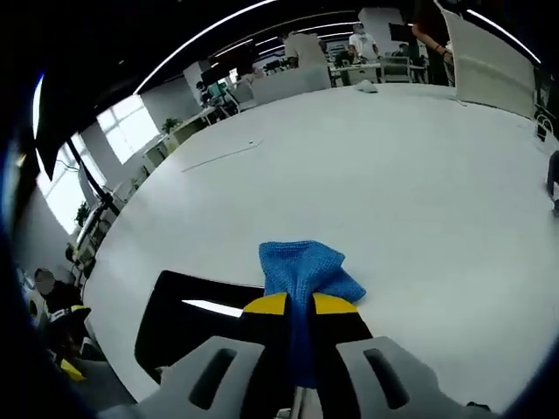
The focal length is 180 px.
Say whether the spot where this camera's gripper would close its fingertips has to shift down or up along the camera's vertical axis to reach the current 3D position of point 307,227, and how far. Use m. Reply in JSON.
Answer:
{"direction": "up", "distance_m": 0.039}

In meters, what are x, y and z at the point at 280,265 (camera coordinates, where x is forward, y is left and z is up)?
(0.120, 0.006, -0.036)

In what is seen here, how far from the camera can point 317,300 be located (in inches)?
3.67

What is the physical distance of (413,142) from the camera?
26.2 cm

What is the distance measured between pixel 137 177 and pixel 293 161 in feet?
15.995

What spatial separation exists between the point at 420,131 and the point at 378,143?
122 mm

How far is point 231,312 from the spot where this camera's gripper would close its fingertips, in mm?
83

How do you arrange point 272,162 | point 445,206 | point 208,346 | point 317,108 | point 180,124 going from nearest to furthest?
point 208,346 < point 445,206 < point 272,162 < point 317,108 < point 180,124

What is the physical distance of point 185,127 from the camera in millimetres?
3174

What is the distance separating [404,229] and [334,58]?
310.0 cm

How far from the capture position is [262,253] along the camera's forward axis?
0.134 metres

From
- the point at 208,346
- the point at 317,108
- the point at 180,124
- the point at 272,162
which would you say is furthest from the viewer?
the point at 180,124

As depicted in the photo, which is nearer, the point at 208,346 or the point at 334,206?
the point at 208,346

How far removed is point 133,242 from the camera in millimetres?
323

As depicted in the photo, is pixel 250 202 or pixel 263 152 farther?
pixel 263 152

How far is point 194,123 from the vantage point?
131.10 inches

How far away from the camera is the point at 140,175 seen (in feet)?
11.092

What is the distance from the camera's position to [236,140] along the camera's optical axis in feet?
1.744

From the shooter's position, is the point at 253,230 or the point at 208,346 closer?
the point at 208,346

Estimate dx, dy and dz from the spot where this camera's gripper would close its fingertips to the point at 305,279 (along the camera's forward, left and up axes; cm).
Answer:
(-2.3, 0.2, 1.5)

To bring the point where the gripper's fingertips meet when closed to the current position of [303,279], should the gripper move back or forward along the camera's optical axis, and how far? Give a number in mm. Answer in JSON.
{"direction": "back", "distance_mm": 22}

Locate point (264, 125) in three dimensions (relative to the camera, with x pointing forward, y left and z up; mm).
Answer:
(560, 85, 292)

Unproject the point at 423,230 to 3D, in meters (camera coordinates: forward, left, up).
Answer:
(0.153, -0.138, -0.019)

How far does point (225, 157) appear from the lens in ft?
1.485

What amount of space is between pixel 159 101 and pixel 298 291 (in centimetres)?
608.6

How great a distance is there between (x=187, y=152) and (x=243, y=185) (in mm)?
581

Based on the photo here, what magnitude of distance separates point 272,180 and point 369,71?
2.566m
